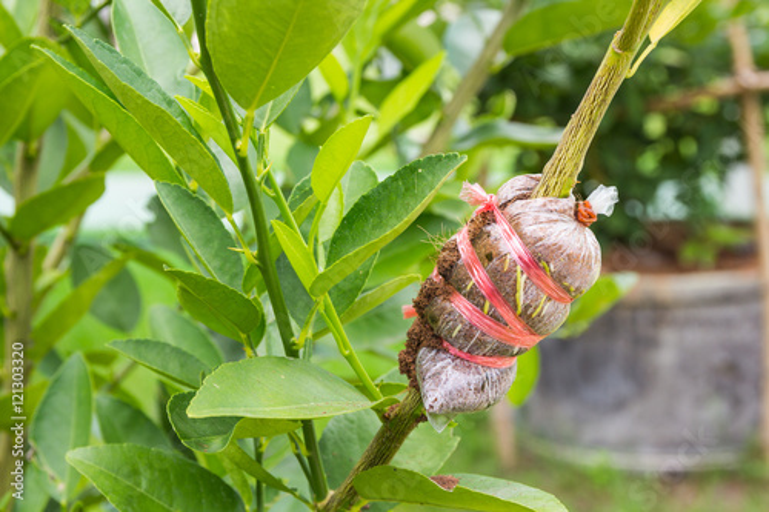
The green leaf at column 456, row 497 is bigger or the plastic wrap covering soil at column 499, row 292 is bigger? the plastic wrap covering soil
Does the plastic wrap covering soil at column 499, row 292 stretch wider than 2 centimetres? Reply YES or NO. YES
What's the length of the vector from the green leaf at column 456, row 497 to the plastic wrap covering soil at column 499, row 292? ~8.2 centimetres
